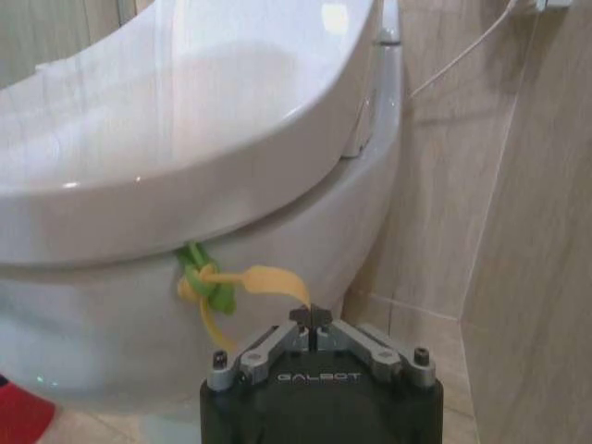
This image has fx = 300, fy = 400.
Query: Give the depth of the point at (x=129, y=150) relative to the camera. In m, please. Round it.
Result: about 0.21 metres
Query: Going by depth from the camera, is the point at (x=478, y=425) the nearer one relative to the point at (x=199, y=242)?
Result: no
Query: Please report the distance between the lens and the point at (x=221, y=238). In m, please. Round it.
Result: about 0.23 metres
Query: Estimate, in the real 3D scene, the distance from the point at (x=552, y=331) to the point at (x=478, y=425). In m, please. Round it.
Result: about 0.26 metres
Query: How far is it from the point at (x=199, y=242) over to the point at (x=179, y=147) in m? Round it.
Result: about 0.05 metres
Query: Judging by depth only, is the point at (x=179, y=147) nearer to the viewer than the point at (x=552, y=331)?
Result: yes
